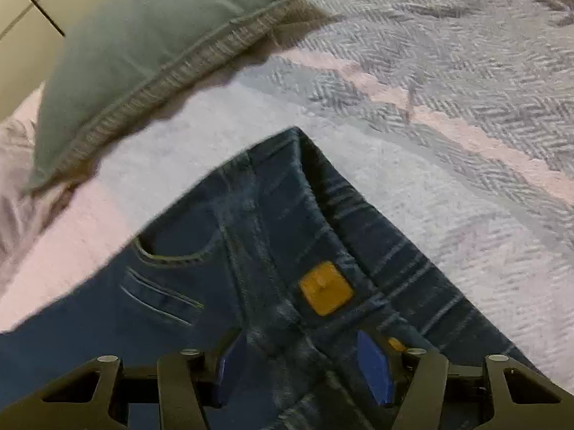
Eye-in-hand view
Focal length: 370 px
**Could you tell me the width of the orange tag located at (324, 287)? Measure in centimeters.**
About 2.7 cm across.

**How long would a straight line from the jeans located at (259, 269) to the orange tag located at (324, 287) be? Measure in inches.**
roughly 2.0 in

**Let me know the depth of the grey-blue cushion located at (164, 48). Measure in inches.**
The depth is 13.3 in.

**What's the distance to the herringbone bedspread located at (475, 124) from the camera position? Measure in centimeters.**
Roughly 24.2 cm.

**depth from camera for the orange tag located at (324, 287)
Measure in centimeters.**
22.2 cm or so.

